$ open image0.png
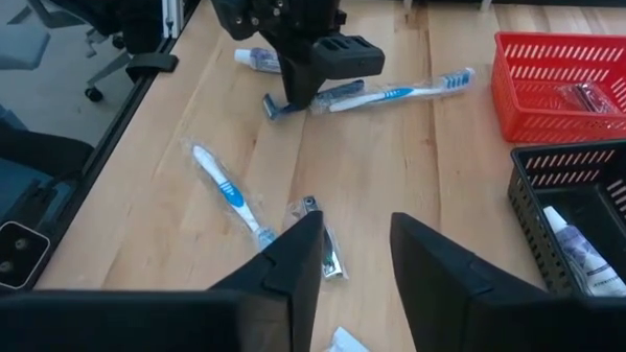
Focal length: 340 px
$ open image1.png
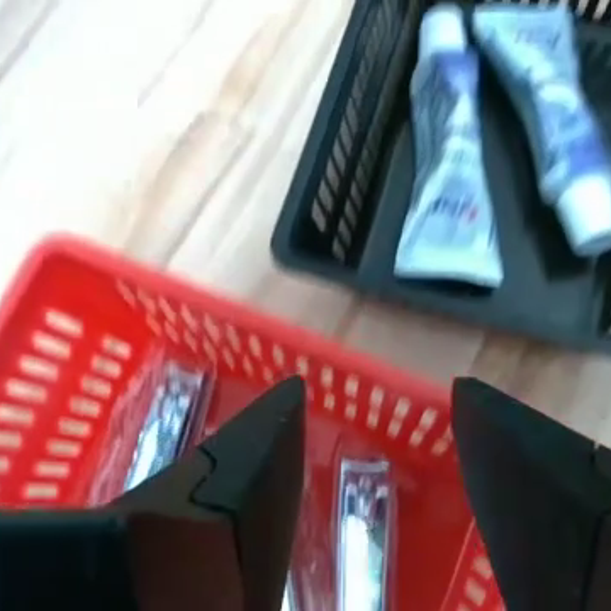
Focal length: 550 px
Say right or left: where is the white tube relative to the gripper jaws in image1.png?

right

